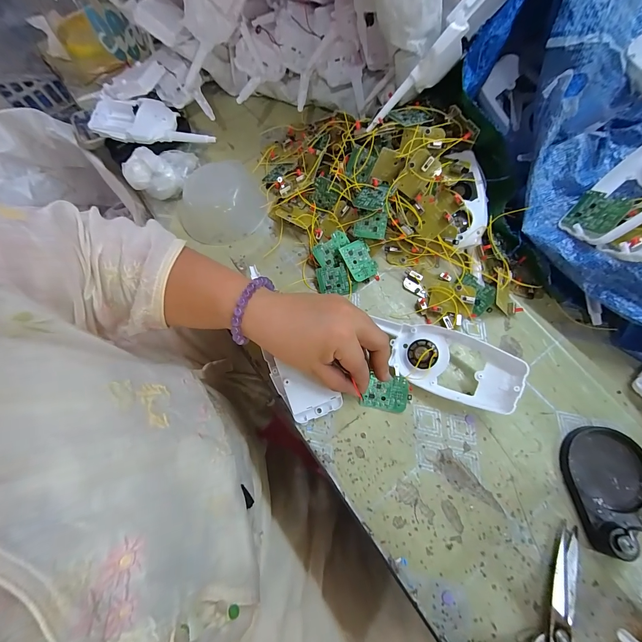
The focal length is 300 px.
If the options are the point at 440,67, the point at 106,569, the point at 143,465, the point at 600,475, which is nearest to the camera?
the point at 106,569

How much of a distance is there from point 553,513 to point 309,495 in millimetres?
282

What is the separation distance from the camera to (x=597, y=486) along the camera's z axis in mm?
251

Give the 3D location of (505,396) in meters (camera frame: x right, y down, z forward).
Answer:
(0.160, 0.066, 0.260)

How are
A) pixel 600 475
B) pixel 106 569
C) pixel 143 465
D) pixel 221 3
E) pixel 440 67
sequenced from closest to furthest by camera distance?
pixel 106 569, pixel 143 465, pixel 600 475, pixel 440 67, pixel 221 3

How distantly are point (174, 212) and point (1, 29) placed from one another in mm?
793

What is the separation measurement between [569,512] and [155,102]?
2.084 ft

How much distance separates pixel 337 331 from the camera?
23.2 centimetres

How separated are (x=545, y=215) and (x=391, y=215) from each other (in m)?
0.149

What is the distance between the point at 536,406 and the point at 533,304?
105 mm

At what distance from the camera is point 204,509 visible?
0.279 metres

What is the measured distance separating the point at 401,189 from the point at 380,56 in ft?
0.620

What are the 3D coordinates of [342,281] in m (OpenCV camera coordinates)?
(0.024, -0.043, 0.330)

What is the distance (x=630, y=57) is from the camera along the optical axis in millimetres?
259

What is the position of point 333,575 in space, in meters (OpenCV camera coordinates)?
(0.015, 0.306, 0.360)

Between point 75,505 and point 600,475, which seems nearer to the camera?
point 75,505

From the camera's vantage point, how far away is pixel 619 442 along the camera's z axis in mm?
261

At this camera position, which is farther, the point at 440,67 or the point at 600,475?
the point at 440,67

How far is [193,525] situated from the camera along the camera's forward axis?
0.254 metres

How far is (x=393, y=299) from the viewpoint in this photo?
33.0 cm

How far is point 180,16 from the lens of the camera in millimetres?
399

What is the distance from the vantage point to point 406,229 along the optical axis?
1.061ft

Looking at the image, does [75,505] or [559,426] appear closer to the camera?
[75,505]
